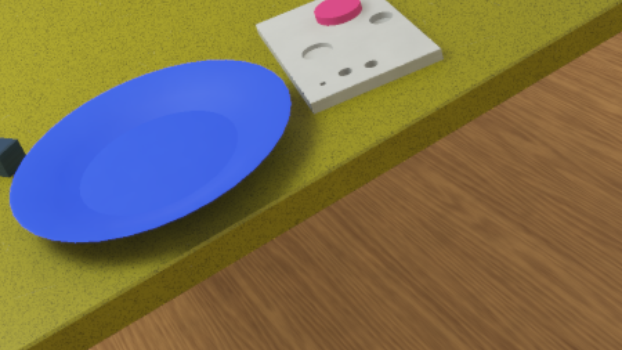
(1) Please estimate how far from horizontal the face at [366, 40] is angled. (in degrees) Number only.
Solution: 0
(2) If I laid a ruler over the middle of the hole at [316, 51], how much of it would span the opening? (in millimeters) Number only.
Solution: 28
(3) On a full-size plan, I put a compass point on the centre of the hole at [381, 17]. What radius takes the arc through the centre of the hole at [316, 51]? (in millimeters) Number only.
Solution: 70
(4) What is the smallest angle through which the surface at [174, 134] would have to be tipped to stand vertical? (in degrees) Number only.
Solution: 90
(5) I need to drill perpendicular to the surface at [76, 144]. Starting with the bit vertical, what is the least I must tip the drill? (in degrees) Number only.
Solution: 24
